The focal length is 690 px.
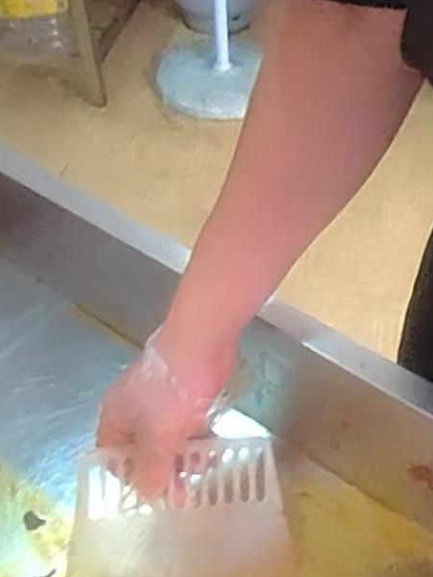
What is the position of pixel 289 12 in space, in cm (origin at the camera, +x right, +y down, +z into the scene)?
(4.1, -15.2, 38.4)

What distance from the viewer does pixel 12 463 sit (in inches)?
23.59

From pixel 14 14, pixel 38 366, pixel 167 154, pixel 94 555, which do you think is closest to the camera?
pixel 94 555

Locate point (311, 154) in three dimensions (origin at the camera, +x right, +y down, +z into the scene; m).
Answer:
(0.058, -0.080, 0.413)

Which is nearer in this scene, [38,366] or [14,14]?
[38,366]

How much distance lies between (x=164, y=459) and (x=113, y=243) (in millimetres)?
305

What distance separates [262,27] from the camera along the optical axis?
183.1cm

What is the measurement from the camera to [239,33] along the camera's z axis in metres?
1.805

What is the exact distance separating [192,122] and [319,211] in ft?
4.636

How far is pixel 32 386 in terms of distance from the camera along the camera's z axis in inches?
25.36

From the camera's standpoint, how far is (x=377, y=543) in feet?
1.767

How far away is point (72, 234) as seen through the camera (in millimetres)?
727

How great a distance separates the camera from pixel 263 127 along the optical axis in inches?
16.33

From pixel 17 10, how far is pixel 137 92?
16.17 inches

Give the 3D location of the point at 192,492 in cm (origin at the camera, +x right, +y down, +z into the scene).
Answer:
(-1.6, 14.5, 49.4)

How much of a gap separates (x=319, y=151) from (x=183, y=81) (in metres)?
1.497

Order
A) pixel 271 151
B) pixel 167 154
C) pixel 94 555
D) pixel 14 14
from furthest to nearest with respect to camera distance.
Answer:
pixel 167 154 → pixel 14 14 → pixel 94 555 → pixel 271 151

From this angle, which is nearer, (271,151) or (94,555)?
(271,151)

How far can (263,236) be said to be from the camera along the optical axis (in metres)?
0.435

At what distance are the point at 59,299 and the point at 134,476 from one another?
0.864 ft

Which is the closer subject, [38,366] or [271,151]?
[271,151]

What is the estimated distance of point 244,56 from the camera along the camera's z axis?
5.942 feet

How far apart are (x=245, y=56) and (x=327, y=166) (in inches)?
58.71
